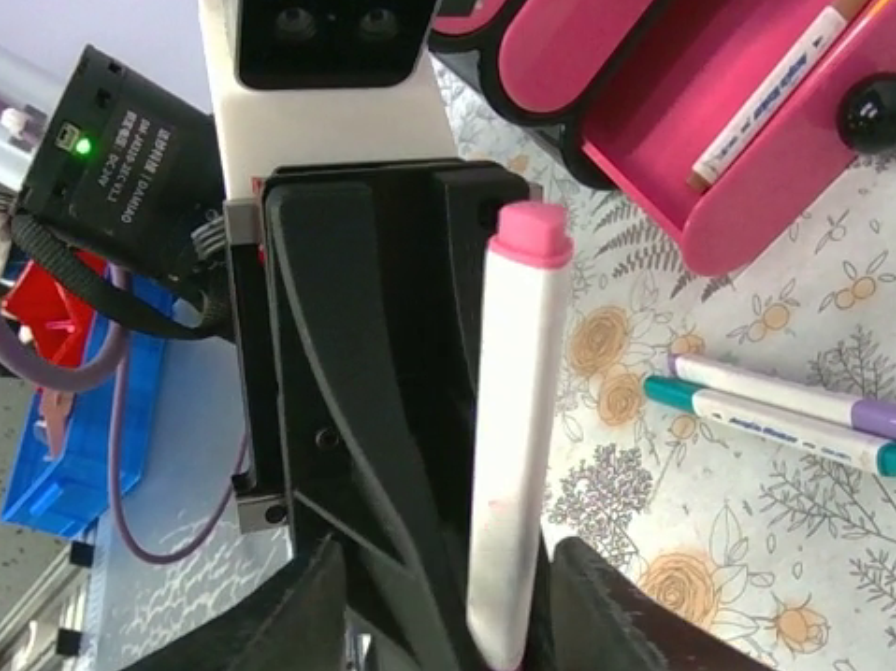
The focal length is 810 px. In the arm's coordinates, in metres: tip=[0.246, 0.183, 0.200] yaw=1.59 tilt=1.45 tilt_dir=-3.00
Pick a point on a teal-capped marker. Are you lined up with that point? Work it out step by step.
Teal-capped marker: pixel (876, 455)
Where the gripper would land if lowered straight down: (475, 565)
Offset right in the image ≈ 0.026 m
Offset up in the image ≈ 0.084 m
Image right, in the arm's axes = (cos(yaw), sin(yaw)) = (cos(1.59), sin(1.59)) = (-0.019, 1.000)
Image up, in the arm's axes = (-sin(yaw), cos(yaw)) = (-1.000, -0.019)
Move = offset right × image right + offset up × image up = 0.026 × (-0.019, 1.000) + 0.084 × (-1.000, -0.019) = (-0.084, 0.024) m
Goal = tip + move = (0.246, 0.183) + (-0.084, 0.024) = (0.162, 0.207) m
Length of the move = √((-0.084)² + 0.024²) = 0.087 m
Lined up (within 0.02 m)? 0.087 ≥ 0.02, so no
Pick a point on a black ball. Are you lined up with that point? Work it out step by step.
Black ball: pixel (881, 105)
Where the gripper would land if lowered straight down: (475, 565)
Offset right in the image ≈ 0.071 m
Offset up in the image ≈ 0.208 m
Image right, in the arm's axes = (cos(yaw), sin(yaw)) = (cos(1.59), sin(1.59)) = (-0.019, 1.000)
Image up, in the arm's axes = (-sin(yaw), cos(yaw)) = (-1.000, -0.019)
Move = offset right × image right + offset up × image up = 0.071 × (-0.019, 1.000) + 0.208 × (-1.000, -0.019) = (-0.209, 0.067) m
Goal = tip + move = (0.246, 0.183) + (-0.209, 0.067) = (0.037, 0.250) m
Length of the move = √((-0.209)² + 0.067²) = 0.219 m
Lined up (within 0.02 m)? 0.219 ≥ 0.02, so no
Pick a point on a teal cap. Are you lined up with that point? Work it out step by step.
Teal cap: pixel (672, 391)
Where the gripper would land if lowered straight down: (475, 565)
Offset right in the image ≈ -0.048 m (measured in the arm's xy plane; from this camera angle, the point appears right of the landing spot)
Offset up in the image ≈ 0.148 m
Image right, in the arm's axes = (cos(yaw), sin(yaw)) = (cos(1.59), sin(1.59)) = (-0.019, 1.000)
Image up, in the arm's axes = (-sin(yaw), cos(yaw)) = (-1.000, -0.019)
Move = offset right × image right + offset up × image up = -0.048 × (-0.019, 1.000) + 0.148 × (-1.000, -0.019) = (-0.147, -0.051) m
Goal = tip + move = (0.246, 0.183) + (-0.147, -0.051) = (0.099, 0.132) m
Length of the move = √((-0.147)² + (-0.051)²) = 0.156 m
Lined up (within 0.02 m)? 0.156 ≥ 0.02, so no
